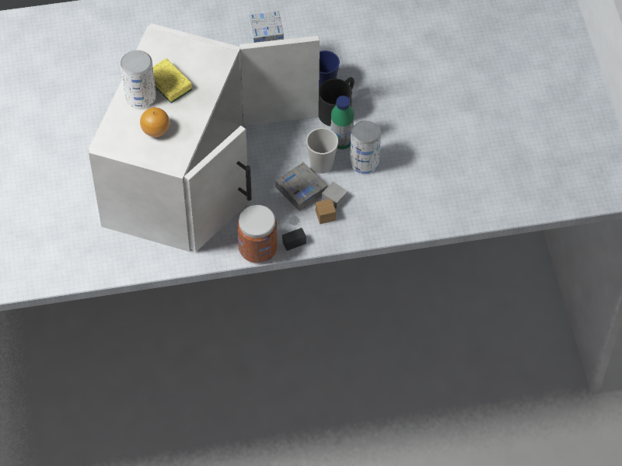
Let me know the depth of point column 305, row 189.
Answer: Around 3.92 m.
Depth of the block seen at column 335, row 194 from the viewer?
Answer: Around 3.92 m.
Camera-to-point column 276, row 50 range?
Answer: Around 3.82 m.
